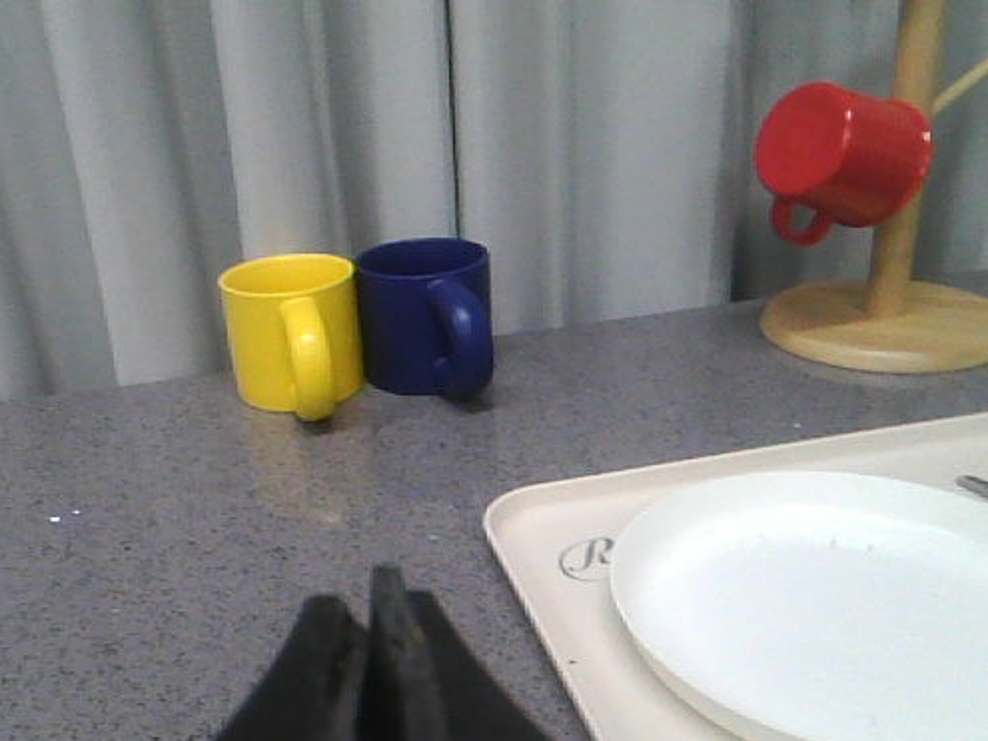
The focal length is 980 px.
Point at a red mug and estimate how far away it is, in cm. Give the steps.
Pixel: (845, 154)
Opposite edges: (824, 83), (866, 225)
Span in pixels = sqrt((866 - 824)**2 + (225 - 83)**2) = 148 px
Real span ~ 8.7 cm
Distance = focal length * real span / span in pixels = 980 * 8.7 / 148 = 57.6 cm
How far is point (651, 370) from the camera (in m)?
0.642
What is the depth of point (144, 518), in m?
0.530
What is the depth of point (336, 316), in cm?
61.6
